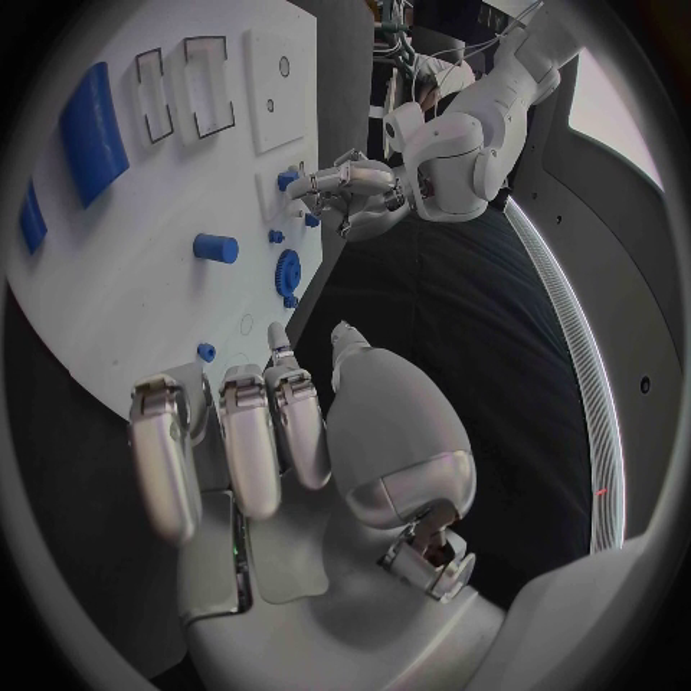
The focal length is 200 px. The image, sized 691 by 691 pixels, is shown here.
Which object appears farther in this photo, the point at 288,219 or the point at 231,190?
the point at 288,219

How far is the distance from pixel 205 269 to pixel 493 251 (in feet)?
6.73

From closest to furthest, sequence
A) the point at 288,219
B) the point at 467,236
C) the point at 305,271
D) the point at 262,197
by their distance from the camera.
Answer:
the point at 262,197 < the point at 288,219 < the point at 305,271 < the point at 467,236

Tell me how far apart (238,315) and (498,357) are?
3.589ft

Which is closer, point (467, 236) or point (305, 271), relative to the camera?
point (305, 271)

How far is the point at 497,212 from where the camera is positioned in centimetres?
212.8

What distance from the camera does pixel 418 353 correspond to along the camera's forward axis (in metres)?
0.78

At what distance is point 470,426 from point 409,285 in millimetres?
626

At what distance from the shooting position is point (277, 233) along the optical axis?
23.0 cm

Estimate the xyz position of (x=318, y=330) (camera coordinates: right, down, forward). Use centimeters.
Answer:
(-9.2, -4.8, 79.4)

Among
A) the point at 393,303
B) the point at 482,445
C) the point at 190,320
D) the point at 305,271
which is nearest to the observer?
the point at 190,320

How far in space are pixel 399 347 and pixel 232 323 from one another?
2.262 feet

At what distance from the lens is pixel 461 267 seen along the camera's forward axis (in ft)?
3.74

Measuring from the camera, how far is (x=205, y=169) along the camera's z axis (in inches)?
4.37

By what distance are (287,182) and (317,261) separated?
8.71 inches

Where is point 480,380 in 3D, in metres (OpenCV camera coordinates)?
(0.617, 0.127, 0.726)

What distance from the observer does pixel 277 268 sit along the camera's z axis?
270 mm

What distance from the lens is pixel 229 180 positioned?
0.463 feet

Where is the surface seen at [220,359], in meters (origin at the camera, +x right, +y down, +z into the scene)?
(-0.140, 0.013, 0.200)

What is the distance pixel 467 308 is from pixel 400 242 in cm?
54.8

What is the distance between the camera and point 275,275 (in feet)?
0.90

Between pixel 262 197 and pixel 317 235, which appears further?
pixel 317 235

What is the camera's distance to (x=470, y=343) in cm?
82.1
